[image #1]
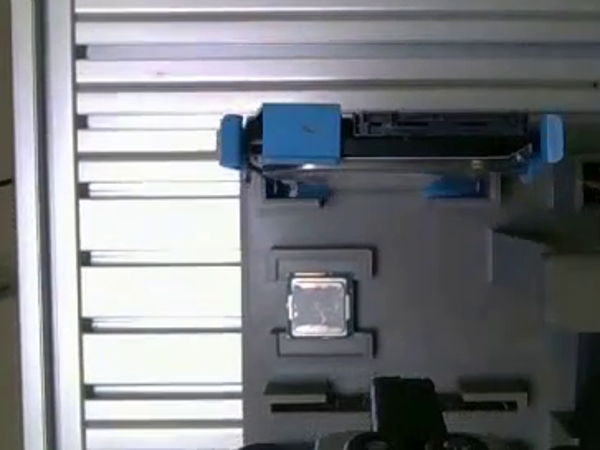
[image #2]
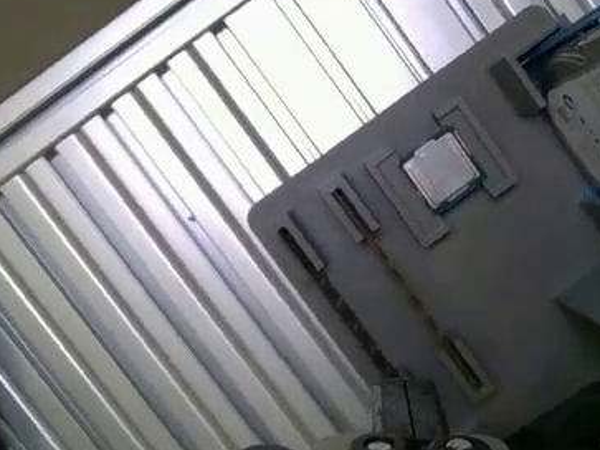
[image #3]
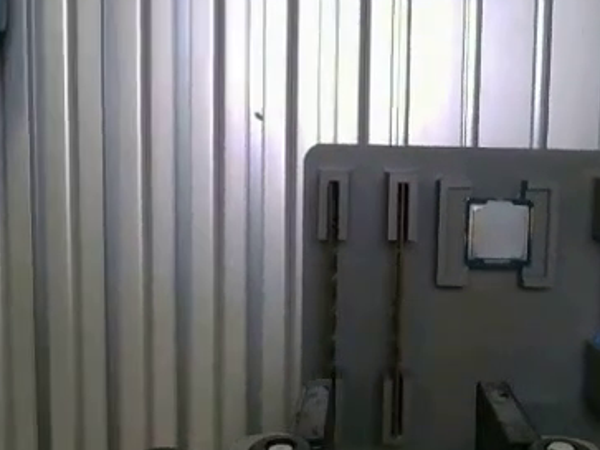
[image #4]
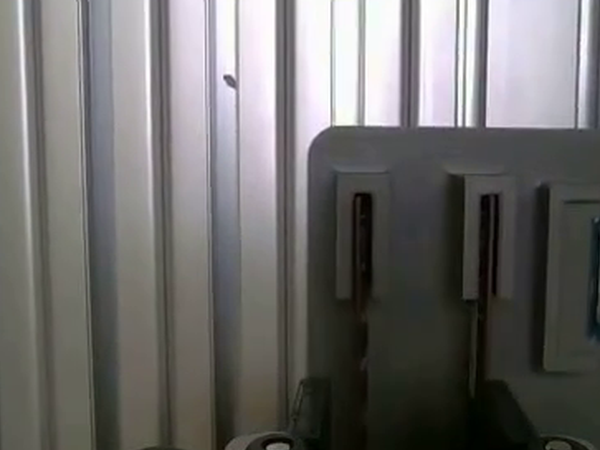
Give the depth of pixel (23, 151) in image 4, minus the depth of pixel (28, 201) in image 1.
-6.8in

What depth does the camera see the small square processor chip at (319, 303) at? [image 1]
14.2in

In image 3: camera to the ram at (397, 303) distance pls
14.0in

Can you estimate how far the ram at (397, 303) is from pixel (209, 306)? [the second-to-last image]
4.1in

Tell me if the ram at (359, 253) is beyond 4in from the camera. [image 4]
yes

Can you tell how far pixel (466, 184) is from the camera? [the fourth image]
7.2in

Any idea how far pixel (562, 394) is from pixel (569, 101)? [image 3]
6.5in

